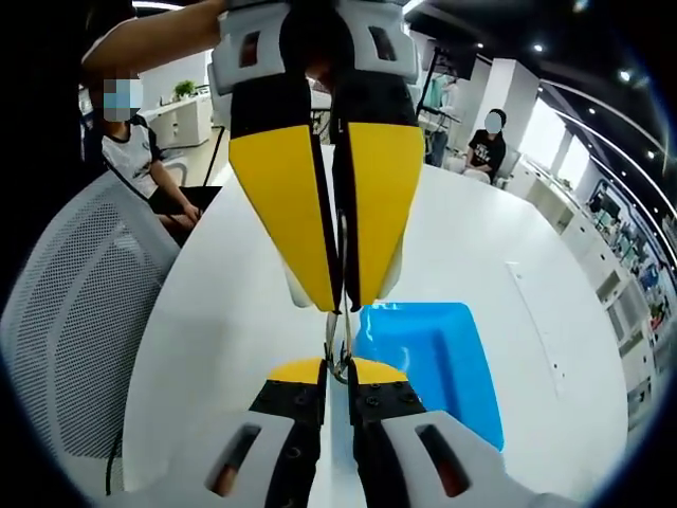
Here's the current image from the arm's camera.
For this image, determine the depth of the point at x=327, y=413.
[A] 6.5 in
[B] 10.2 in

A

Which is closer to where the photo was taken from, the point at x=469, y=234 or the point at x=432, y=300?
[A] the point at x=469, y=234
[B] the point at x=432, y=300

B

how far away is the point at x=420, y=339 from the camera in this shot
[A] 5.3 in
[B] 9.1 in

B

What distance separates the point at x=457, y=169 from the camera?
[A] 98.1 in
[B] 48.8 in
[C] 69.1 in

C

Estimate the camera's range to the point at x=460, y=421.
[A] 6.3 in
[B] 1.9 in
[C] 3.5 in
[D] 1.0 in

A

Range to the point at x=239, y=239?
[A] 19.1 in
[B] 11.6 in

B

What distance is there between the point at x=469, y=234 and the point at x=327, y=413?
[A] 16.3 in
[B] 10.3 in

A

